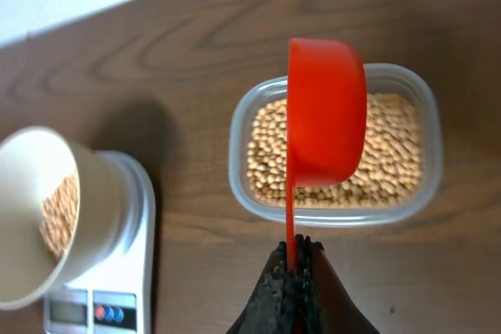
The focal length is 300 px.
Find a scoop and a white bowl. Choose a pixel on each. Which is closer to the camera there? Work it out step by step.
Scoop: pixel (325, 69), depth ≈ 10.4 cm
White bowl: pixel (38, 157), depth ≈ 33.1 cm
Comparison: 10.4 < 33.1
Closer to the camera: scoop
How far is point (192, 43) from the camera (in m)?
0.386
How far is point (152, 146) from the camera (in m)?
0.376
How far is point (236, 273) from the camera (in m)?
0.308
